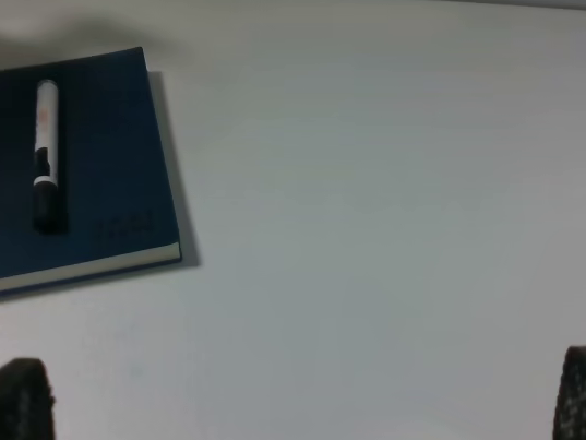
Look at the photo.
| Euclidean the pen @ [45, 154]–the notebook @ [0, 187] | 3.8 cm. |
| straight-line distance the point at [94, 35] to the point at [190, 57] | 9.2 cm. |
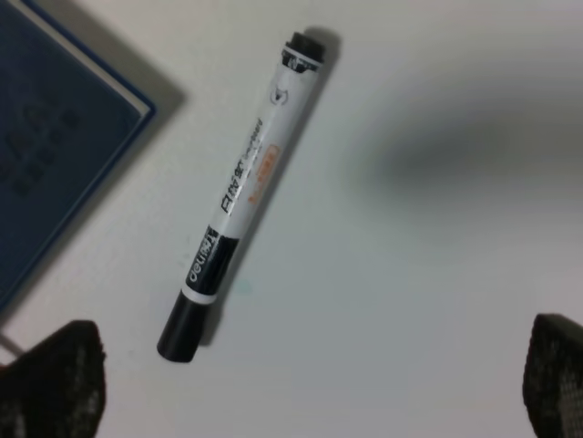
| Euclidean the point at [463, 322]–the point at [335, 138] | 9.9 cm. |
| straight-line distance the point at [421, 237] to the pen @ [245, 196] | 7.6 cm. |
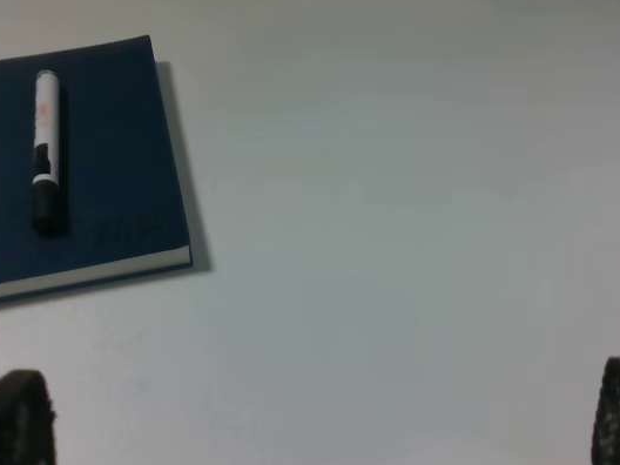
| Euclidean the notebook @ [103, 162]–the pen @ [45, 150] | 3.7 cm. |
| straight-line distance the point at [256, 247] to the point at [39, 52] | 26.0 cm. |
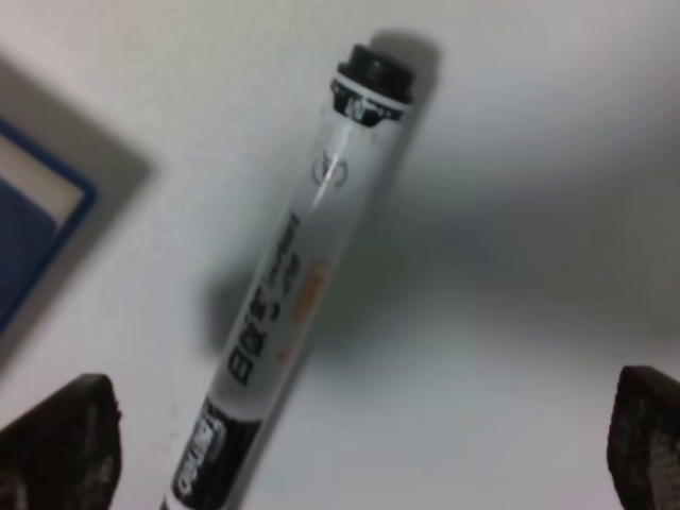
| Euclidean the point at [543, 389]–the pen @ [298, 287] | 7.0 cm. |
| straight-line distance the point at [648, 21] to the point at [413, 454] | 11.1 cm. |
